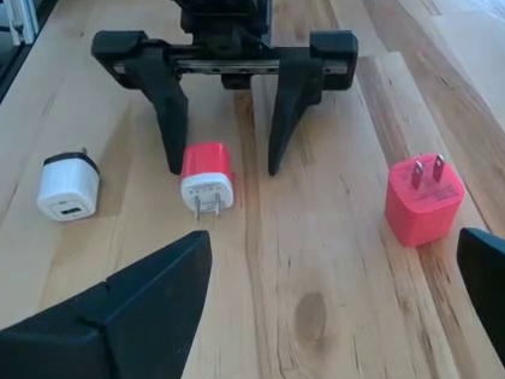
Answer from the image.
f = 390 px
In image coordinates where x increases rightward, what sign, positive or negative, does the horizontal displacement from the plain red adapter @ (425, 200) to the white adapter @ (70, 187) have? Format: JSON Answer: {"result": "negative"}
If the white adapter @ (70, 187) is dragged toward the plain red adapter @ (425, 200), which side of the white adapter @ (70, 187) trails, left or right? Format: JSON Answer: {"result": "left"}
